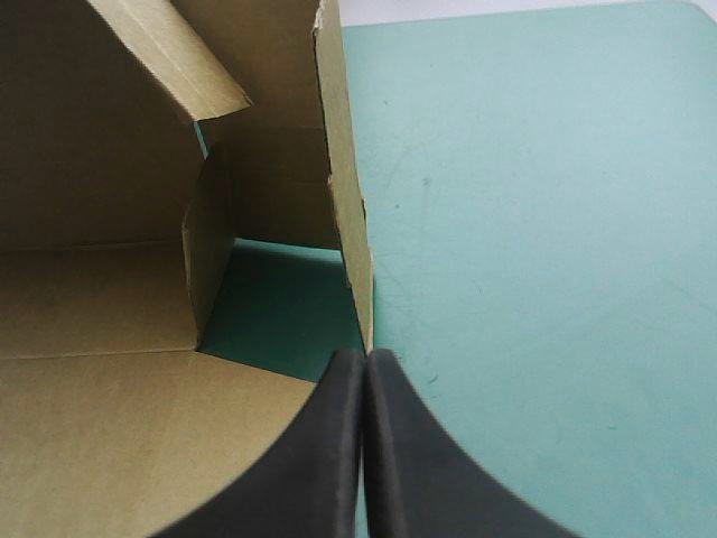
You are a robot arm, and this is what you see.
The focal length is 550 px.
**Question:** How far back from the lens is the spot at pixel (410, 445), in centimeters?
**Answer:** 8.1

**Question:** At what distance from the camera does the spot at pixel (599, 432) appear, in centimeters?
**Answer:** 26.2

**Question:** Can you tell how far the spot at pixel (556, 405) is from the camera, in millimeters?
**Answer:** 275

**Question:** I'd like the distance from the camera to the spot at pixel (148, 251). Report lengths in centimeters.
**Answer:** 38.6

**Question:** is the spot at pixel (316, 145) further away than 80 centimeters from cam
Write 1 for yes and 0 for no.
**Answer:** 0

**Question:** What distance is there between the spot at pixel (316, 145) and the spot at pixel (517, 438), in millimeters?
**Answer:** 180

